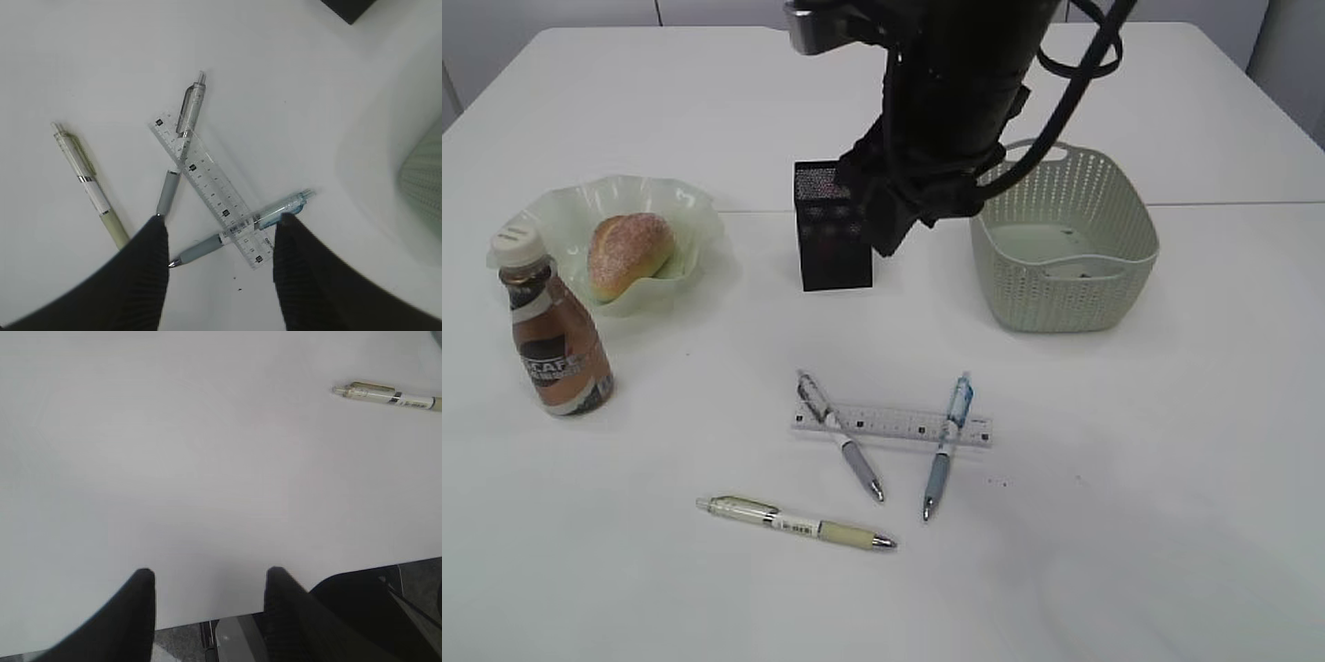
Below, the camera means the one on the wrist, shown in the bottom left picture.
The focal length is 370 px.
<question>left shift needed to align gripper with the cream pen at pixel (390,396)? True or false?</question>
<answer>False.</answer>
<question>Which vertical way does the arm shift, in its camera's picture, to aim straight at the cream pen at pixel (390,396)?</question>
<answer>Up.</answer>
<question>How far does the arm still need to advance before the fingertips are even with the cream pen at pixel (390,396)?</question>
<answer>25.5 centimetres.</answer>
